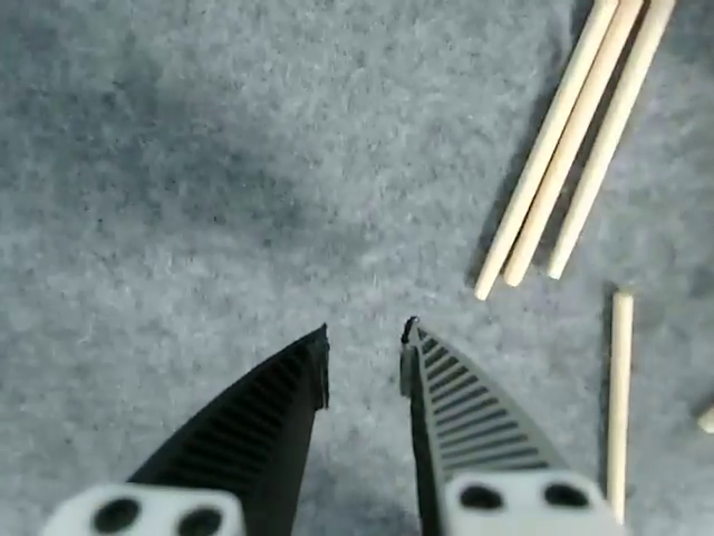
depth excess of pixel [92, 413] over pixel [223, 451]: 9.3 cm.
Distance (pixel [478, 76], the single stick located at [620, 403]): 11.5 cm.
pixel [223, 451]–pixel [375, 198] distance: 9.0 cm.
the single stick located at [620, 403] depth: 16.7 cm.
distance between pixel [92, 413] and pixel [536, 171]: 17.1 cm.
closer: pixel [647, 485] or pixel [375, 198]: Pixel [375, 198].
